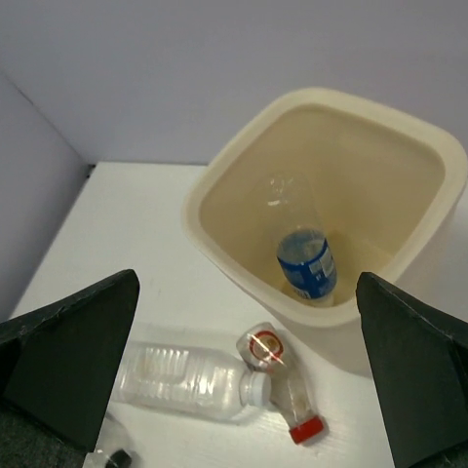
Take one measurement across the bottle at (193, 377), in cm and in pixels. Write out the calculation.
Actual size ≈ 8.0 cm
Edges: (187, 413), (199, 348)
Apparent size = √((199 − 187)² + (413 − 348)²) = 66 px
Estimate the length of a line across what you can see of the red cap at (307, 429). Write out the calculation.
Actual size ≈ 3.9 cm
Edges: (292, 438), (321, 422)
Apparent size = √((321 − 292)² + (438 − 422)²) = 33 px
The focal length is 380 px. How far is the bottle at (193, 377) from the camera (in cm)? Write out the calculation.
Distance from the camera = focal length × actual size ÷ apparent size = 380 × 8.0 ÷ 66 = 46.1 cm
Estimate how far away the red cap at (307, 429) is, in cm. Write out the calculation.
Distance from the camera = focal length × actual size ÷ apparent size = 380 × 3.9 ÷ 33 = 44.9 cm
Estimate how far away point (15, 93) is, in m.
0.723
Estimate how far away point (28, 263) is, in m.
0.788
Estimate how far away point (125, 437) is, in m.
0.533
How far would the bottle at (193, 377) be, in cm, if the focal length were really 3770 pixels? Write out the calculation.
Distance from the camera = focal length × actual size ÷ apparent size = 3770 × 8.0 ÷ 66 = 457.0 cm
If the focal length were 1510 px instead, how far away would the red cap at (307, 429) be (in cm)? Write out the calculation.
Distance from the camera = focal length × actual size ÷ apparent size = 1510 × 3.9 ÷ 33 = 178.5 cm
